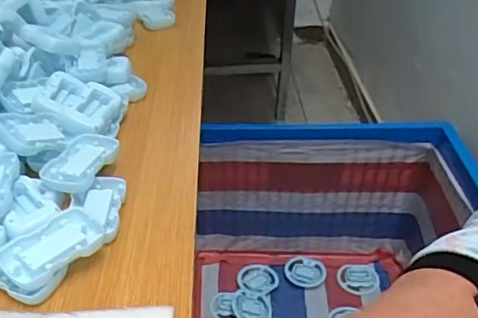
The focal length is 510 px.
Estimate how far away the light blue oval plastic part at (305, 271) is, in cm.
135.7
